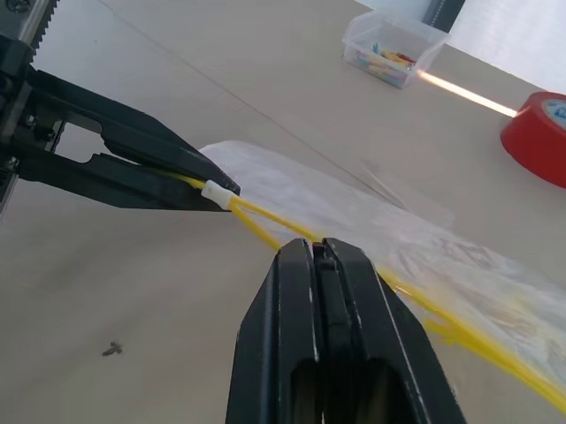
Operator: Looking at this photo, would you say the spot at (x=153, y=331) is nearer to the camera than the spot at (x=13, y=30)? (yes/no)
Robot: no
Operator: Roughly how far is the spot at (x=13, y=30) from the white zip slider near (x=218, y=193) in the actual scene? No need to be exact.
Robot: 83 mm or so.
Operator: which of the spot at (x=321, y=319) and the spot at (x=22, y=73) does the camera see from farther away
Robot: The spot at (x=22, y=73), it's more distant.
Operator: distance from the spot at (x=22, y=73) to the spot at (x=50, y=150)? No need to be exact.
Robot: Best guess: 29 mm.
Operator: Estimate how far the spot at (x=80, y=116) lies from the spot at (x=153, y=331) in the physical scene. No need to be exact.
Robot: Somewhere around 103 mm.
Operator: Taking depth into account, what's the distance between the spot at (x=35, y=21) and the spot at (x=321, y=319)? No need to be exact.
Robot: About 131 mm.
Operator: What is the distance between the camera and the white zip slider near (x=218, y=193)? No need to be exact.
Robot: I'd say 136 mm.
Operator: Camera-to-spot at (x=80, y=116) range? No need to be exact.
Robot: That's 123 mm.
